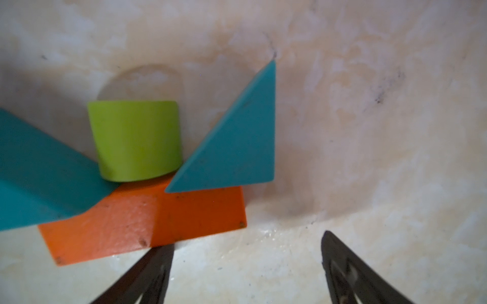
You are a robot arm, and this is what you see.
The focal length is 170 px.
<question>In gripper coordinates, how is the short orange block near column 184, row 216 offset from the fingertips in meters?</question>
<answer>Shift 0.028 m to the left, 0.027 m up and 0.004 m back.</answer>
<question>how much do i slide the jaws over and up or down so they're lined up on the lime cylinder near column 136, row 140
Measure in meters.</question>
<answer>The move is 0.043 m to the left and 0.061 m up.</answer>
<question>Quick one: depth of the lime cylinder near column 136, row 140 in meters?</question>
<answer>I'd say 0.068 m.</answer>
